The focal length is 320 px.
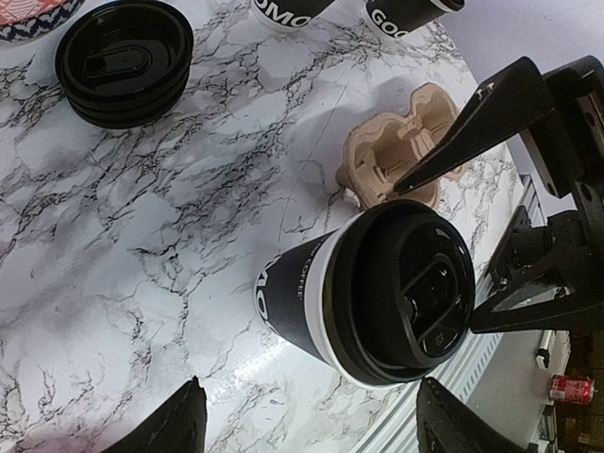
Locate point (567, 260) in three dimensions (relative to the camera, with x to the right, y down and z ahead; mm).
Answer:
(139, 14, 131)

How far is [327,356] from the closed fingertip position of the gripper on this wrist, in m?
0.04

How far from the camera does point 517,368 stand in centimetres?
44.3

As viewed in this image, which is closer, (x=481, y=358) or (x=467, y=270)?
(x=467, y=270)

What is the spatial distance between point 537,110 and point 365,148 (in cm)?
17.1

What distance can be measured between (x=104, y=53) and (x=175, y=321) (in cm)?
18.6

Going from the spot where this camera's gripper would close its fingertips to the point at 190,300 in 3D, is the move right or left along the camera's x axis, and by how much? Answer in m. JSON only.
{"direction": "left", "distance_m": 0.080}

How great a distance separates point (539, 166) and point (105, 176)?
261mm

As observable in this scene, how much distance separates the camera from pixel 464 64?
46.9 centimetres

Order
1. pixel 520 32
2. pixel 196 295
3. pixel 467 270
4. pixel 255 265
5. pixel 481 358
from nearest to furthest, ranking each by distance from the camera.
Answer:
pixel 467 270, pixel 196 295, pixel 255 265, pixel 481 358, pixel 520 32

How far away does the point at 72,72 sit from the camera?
0.14 m

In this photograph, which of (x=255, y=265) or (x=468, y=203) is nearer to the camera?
(x=255, y=265)

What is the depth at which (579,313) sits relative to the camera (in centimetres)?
10.4

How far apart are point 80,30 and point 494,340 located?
574mm

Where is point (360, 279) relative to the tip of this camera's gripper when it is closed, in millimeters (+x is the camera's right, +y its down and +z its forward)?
(20, -34, 33)

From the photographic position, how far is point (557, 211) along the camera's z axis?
0.56 metres

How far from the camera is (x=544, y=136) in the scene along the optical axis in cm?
12.0

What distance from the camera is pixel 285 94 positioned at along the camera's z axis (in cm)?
26.2

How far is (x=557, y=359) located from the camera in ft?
1.90

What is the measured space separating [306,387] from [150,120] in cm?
22.8

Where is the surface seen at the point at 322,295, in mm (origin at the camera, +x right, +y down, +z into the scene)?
(6, 25, 126)

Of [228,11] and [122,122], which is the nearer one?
[122,122]

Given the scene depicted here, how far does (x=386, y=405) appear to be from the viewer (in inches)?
10.92

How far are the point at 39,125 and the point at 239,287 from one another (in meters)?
0.19

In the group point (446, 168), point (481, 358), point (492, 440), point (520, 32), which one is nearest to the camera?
point (492, 440)

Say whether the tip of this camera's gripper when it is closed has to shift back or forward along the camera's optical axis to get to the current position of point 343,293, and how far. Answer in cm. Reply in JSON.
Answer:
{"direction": "forward", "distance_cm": 2.9}

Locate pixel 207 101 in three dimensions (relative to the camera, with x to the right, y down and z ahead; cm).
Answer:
(-7.8, -10.2, 22.5)
